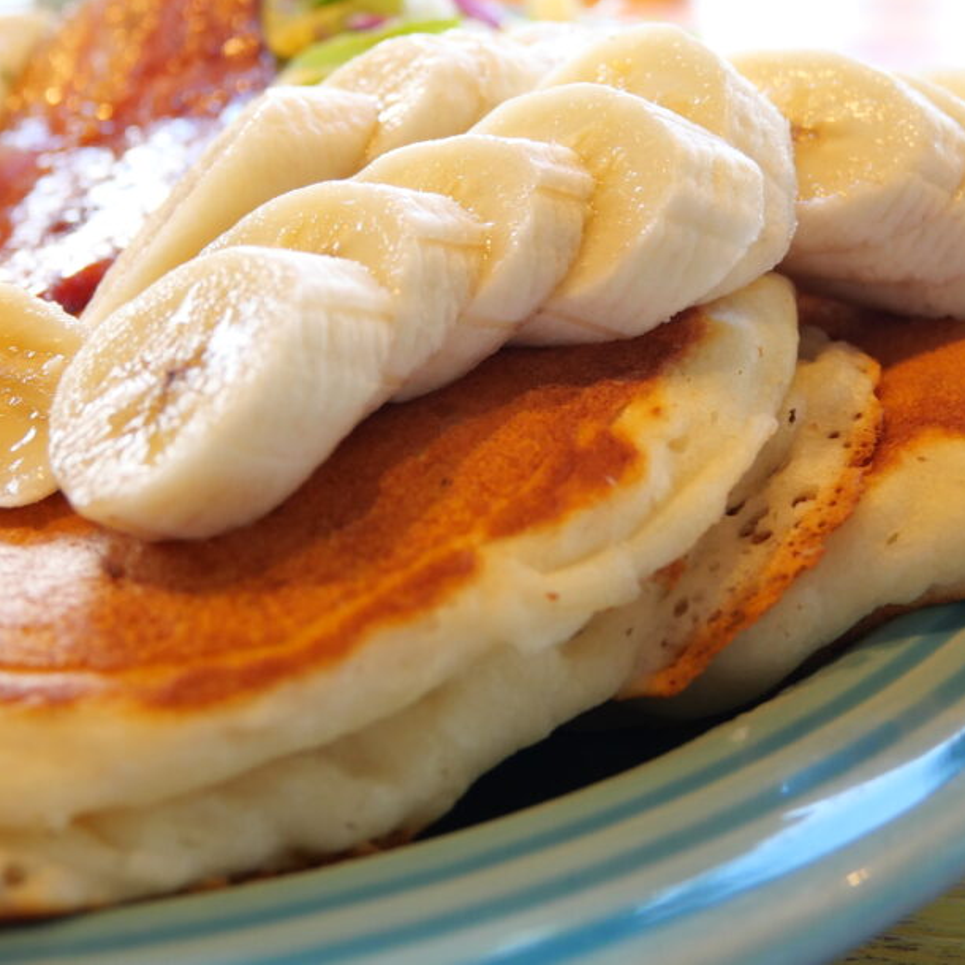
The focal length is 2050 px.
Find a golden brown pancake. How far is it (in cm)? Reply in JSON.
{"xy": [143, 654], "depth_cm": 20.2}
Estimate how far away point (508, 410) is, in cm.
23.1
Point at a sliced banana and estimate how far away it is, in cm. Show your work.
Pixel: (222, 388)
Edges: (64, 489), (383, 287)
Span in pixels = sqrt((383 - 64)^2 + (489 - 287)^2) = 378 px
Actual span ≈ 3.9 cm
Depth = focal length * actual span / span in pixels = 2050 * 3.9 / 378 = 21.2 cm
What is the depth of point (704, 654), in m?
0.226
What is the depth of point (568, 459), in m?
0.221
